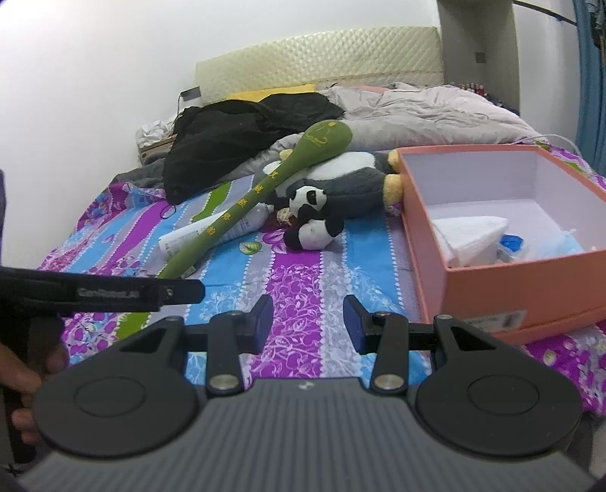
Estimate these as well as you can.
Input: How far from the camera would you say the spot at pixel (x=453, y=50) is, in feet? Return JSON.
Output: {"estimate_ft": 5.2}
Input: How far from the camera would you say the spot at pixel (x=481, y=77) is, in feet? Return JSON.
Output: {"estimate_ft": 5.4}
Input: How far from the camera would you say the spot at pixel (x=452, y=450) is, in feet? Return JSON.
Output: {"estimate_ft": 0.1}
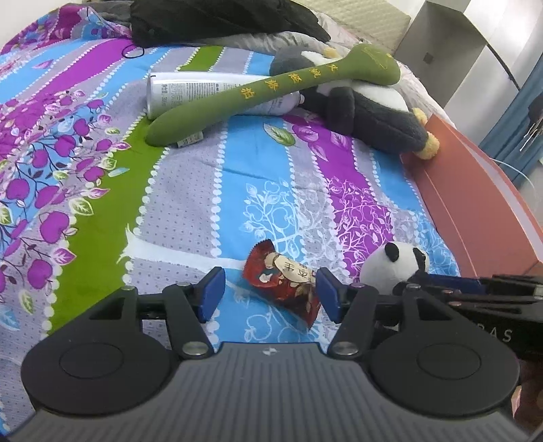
Input: How far from the camera would you say the spot at pixel (x=328, y=230) is, in feet? Return JSON.
Output: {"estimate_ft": 0.8}
Input: How far from the camera would you say the spot at pixel (x=285, y=214) is, in feet? Return JSON.
Output: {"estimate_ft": 0.8}
Input: How far from the camera would you say the spot at pixel (x=100, y=182) is, in feet? Return JSON.
Output: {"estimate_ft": 0.5}
